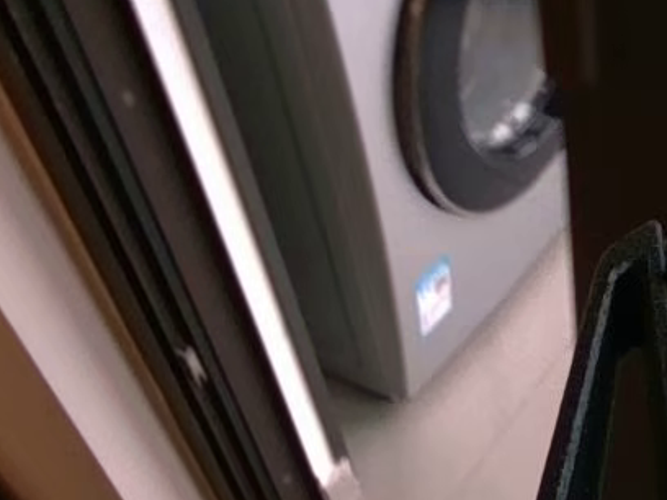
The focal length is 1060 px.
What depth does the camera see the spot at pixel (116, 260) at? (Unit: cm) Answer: around 96 centimeters
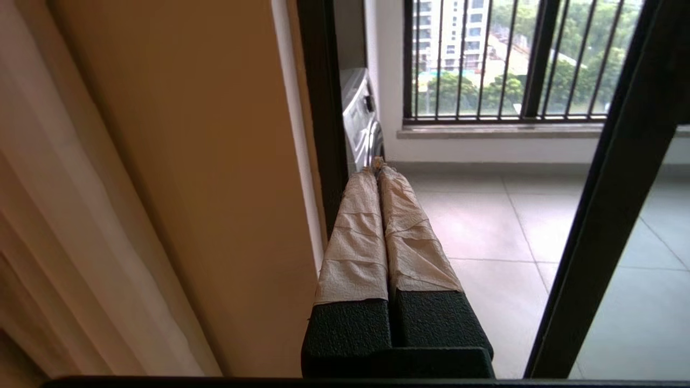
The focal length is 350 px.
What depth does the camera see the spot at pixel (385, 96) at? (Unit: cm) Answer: around 211 centimeters
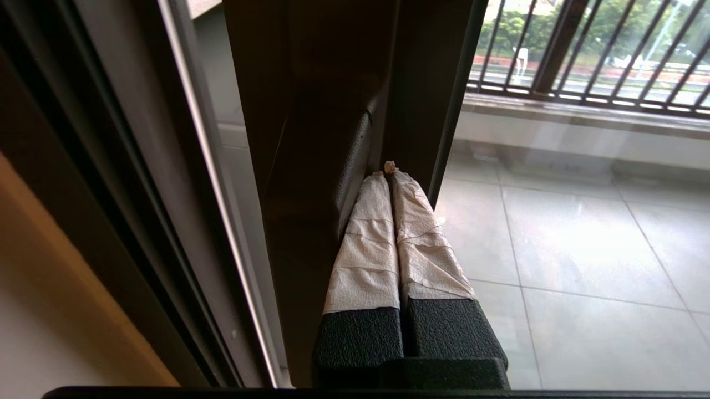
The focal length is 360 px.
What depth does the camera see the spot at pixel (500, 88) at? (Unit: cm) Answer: around 176 centimeters
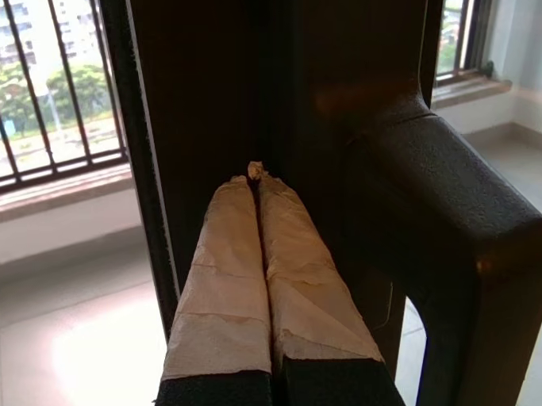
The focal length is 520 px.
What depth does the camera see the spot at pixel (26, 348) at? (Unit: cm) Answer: around 144 centimeters
